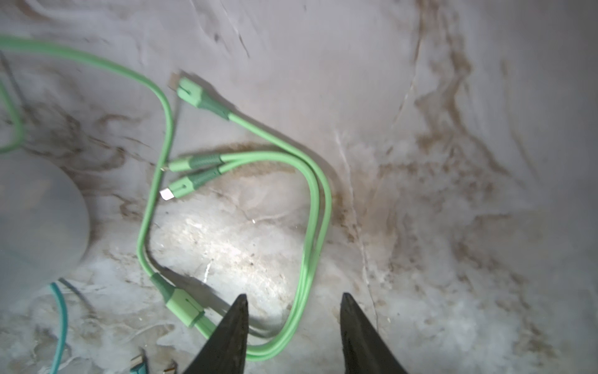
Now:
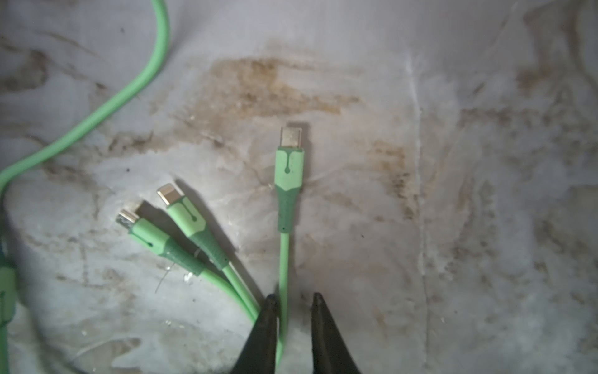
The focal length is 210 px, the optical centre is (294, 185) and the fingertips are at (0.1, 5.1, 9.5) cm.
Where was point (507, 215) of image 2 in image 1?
[427, 239]
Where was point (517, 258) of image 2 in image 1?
[442, 272]
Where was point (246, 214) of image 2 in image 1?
[239, 240]
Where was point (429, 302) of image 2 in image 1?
[375, 305]
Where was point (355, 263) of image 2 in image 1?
[315, 274]
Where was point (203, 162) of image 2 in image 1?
[211, 206]
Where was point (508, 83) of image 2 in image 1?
[411, 145]
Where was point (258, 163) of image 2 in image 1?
[244, 206]
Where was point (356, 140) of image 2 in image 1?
[307, 189]
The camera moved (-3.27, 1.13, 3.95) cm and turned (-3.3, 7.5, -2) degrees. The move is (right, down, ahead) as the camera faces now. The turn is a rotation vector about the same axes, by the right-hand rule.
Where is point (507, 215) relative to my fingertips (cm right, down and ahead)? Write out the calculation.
Same point in image 1: (427, 239)
Lens distortion: small
Corrected for the turn = (427, 239) rotated by (3.3, -7.5, 2) degrees = (388, 227)
Disparity in x = 388 − 507 = -119 px
Pixels from centre = 388 − 294 = 94 px
Depth = (focal length × move right − pixels from centre × move ahead) ÷ disparity = (210 × (-3.27) − 94 × 3.95) ÷ (-119) = (-686.7 − 371.3) ÷ (-119) = -1058 ÷ (-119) = 8.9 cm
Right of the camera = (x − centre x) × depth ÷ focal length = (507 − 294) × 8.9 ÷ 210 = 9.0 cm
Down from the camera = (y − centre y) × depth ÷ focal length = (215 − 185) × 8.9 ÷ 210 = 1.3 cm
Offset = (right, down, depth) − fingertips = (9.0, 1.3, 8.9) − (0.1, 5.1, 9.5) = (8.9, -3.8, -0.6) cm
Would the fingertips close on that exact spot? no
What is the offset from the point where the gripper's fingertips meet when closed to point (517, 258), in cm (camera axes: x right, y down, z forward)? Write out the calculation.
Same point in image 1: (442, 272)
Lens distortion: small
Corrected for the turn = (442, 272) rotated by (3.3, -7.5, 2) degrees = (399, 256)
Disparity in x = 399 − 517 = -118 px
Pixels from centre = 399 − 294 = 105 px
Depth = (focal length × move right − pixels from centre × move ahead) ÷ disparity = (210 × (-3.27) − 105 × 3.95) ÷ (-118) = (-686.7 − 414.75) ÷ (-118) = -1101.45 ÷ (-118) = 9.3 cm
Right of the camera ≈ 9.9 cm
Down from the camera ≈ 3.0 cm
Offset = (right, down, depth) − fingertips = (9.9, 3.0, 9.3) − (0.1, 5.1, 9.5) = (9.8, -2.1, -0.2) cm
Would the fingertips close on that exact spot? no
